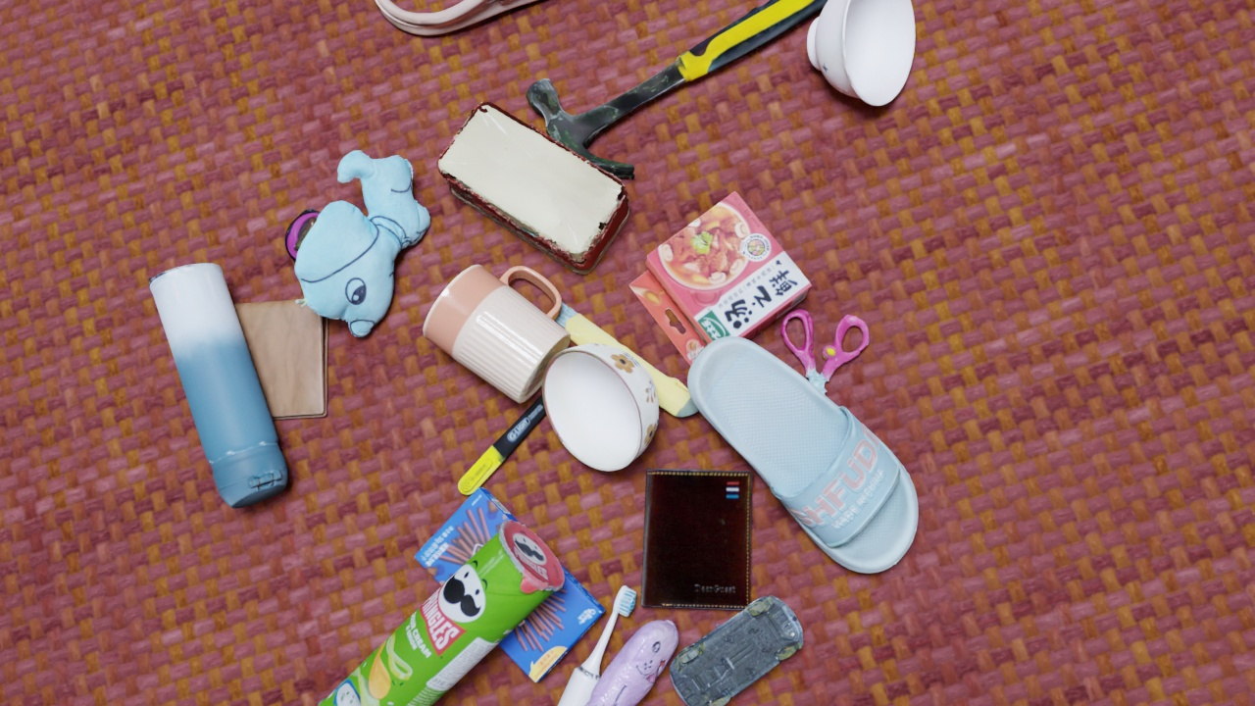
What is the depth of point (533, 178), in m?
0.790
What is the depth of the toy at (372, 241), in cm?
82.8
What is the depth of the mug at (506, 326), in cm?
81.6
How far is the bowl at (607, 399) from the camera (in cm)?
79.0
